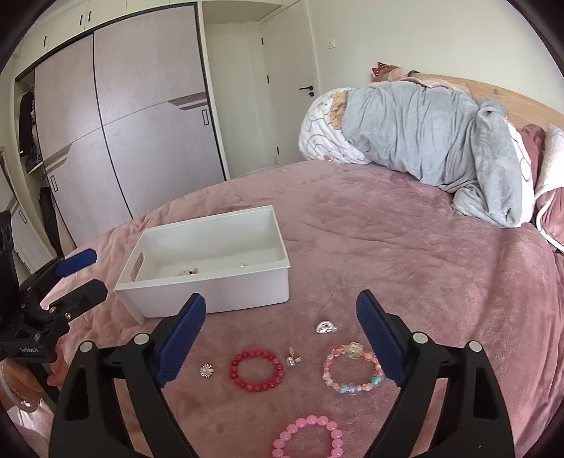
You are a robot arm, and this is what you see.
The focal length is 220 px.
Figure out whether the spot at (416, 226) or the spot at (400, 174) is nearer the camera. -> spot at (416, 226)
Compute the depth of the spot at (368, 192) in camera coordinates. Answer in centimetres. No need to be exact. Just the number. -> 67
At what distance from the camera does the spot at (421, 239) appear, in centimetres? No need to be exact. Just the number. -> 42
